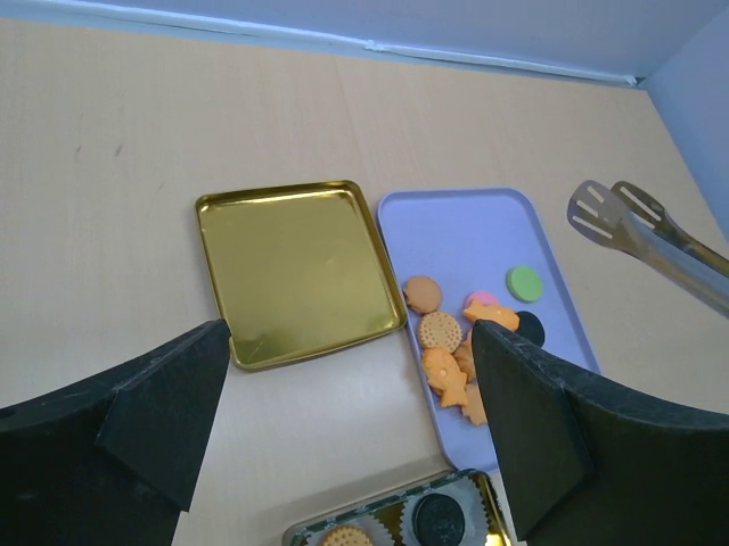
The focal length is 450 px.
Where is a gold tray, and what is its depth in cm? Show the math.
Pixel: (304, 284)
Opposite edges: (214, 287), (383, 245)
Span in the image = sqrt((383 - 214)^2 + (287 - 245)^2) = 174 px
Real span: about 17.5 cm
Depth = focal length * real span / span in the image = 450 * 17.5 / 174 = 45.3 cm
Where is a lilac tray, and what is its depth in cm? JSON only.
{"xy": [461, 238], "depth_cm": 52.0}
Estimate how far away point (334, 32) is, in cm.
57.9
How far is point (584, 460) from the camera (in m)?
0.075
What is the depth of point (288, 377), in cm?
39.7
